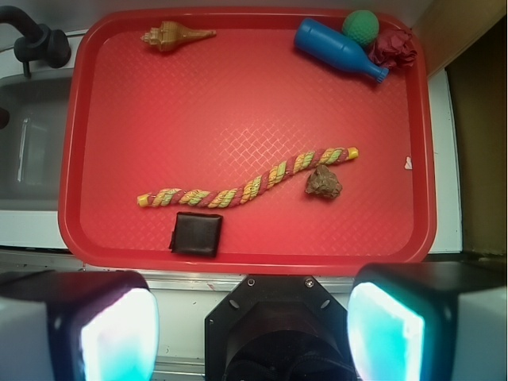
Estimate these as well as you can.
> Does the brown rock at pixel column 325, row 182 stretch wider than 2.2 inches? Answer yes or no.
No
> Tell me the distance from the viewpoint to the blue bottle at pixel column 339, row 49. No need to be exact.
About 11 inches
> So how far is the tan seashell at pixel column 171, row 36 from the red tray at pixel column 247, row 255? No need to be exact.
About 11 inches
